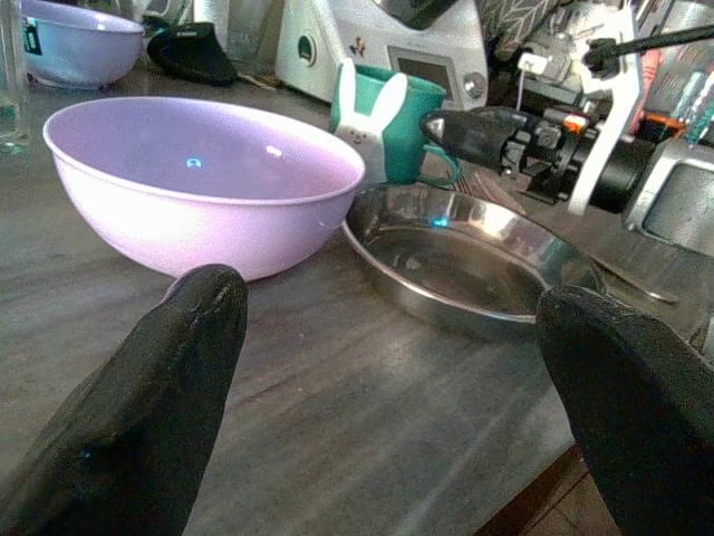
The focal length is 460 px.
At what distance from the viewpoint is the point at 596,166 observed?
10.93 inches

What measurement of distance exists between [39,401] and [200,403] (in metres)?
0.111

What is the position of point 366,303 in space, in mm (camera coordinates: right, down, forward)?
(2, 18, 234)

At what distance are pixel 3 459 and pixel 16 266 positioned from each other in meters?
0.099

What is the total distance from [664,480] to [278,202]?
0.147m

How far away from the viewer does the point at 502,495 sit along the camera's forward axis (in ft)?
0.532

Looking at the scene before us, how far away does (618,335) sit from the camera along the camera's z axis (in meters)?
0.075

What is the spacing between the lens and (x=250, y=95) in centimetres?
56.8

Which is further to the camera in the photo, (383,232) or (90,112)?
(383,232)

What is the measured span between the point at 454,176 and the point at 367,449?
0.266 metres

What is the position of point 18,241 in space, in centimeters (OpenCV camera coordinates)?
(-16.0, -1.2, 21.0)

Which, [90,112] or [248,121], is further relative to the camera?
[248,121]

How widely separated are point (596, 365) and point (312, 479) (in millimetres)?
103

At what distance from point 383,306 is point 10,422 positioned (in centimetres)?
15.6

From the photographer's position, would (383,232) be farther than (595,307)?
Yes

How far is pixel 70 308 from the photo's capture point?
7.24 inches

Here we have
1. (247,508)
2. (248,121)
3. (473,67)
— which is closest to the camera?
(247,508)

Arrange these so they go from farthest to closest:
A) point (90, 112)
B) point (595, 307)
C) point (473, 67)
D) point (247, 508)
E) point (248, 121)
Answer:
point (473, 67) → point (248, 121) → point (90, 112) → point (247, 508) → point (595, 307)

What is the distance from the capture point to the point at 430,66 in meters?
0.597

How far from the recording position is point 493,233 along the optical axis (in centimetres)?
32.6

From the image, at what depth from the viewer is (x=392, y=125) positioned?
1.082 feet

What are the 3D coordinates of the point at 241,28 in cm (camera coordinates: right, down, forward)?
(-16.8, -33.5, 63.1)

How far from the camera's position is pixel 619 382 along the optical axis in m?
0.073
